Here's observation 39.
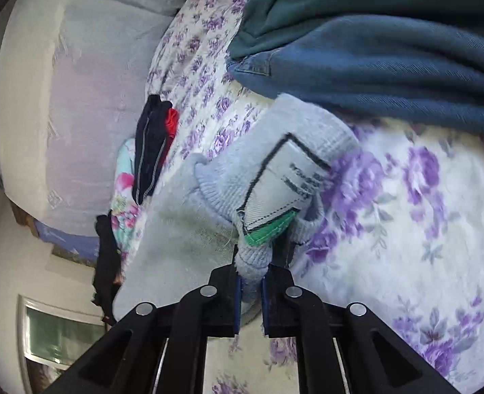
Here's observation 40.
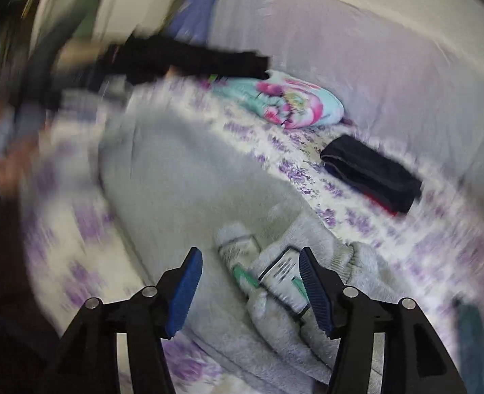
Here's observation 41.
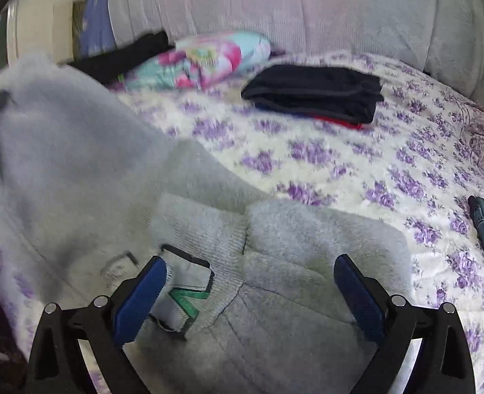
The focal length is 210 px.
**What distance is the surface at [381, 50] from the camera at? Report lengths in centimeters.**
45.2 cm

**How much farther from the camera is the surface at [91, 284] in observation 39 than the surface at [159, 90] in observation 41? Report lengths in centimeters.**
106.2 cm

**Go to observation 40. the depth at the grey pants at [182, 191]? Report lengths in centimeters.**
24.4 cm

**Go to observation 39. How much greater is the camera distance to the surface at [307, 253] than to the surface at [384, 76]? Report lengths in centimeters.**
3.8 cm

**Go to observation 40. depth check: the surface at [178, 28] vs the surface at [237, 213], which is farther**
the surface at [178, 28]

